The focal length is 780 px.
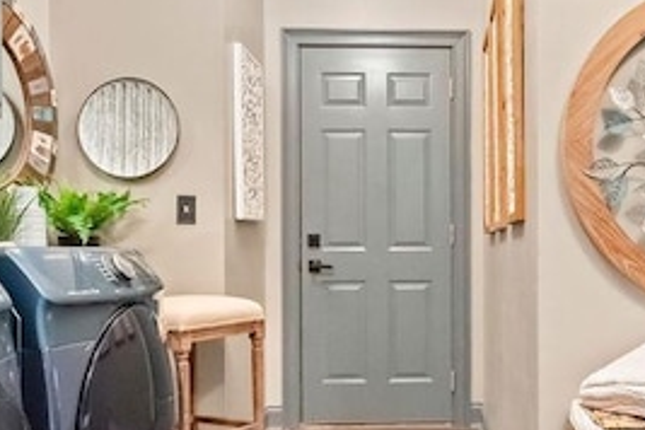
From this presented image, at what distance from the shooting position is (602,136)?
1.84 metres

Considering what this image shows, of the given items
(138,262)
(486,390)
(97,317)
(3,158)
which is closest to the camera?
(97,317)

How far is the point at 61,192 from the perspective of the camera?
306cm

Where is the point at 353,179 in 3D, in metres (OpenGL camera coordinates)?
(0.18, 0.18, -4.16)

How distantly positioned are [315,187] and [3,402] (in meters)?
2.92

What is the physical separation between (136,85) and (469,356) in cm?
204

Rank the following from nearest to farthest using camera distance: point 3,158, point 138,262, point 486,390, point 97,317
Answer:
point 97,317, point 138,262, point 3,158, point 486,390

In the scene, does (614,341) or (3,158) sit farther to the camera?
(3,158)

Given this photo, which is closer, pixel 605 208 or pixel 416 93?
pixel 605 208

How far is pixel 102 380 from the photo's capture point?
1726 mm

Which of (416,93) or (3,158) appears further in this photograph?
(416,93)

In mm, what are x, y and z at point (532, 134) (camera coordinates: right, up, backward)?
(540, 207, -1958)

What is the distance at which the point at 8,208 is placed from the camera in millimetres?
2481

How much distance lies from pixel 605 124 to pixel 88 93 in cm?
229

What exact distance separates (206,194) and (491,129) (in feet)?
3.97

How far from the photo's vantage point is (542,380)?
1842mm

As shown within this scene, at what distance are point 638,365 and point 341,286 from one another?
2635 mm

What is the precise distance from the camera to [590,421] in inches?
59.6

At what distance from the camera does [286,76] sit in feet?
13.7

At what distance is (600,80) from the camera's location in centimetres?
182

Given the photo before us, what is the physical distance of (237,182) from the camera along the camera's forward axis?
11.5 ft

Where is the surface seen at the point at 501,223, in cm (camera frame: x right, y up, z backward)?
(65, -3, -276)

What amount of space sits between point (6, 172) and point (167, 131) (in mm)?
617
